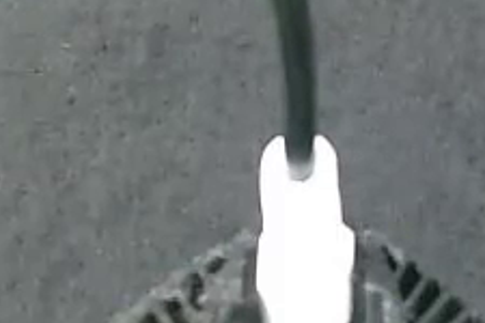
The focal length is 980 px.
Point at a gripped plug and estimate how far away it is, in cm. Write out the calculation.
Location: (305, 306)
Opposite edges: (257, 284), (352, 284)
Size in pixels = 352 − 257 = 95 px
Physical size ≈ 1.2 cm
Distance = focal length × physical size ÷ size in pixels = 980 × 1.2 ÷ 95 = 12.4 cm
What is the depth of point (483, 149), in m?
0.215
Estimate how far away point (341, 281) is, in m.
0.123
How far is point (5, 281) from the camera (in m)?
0.216
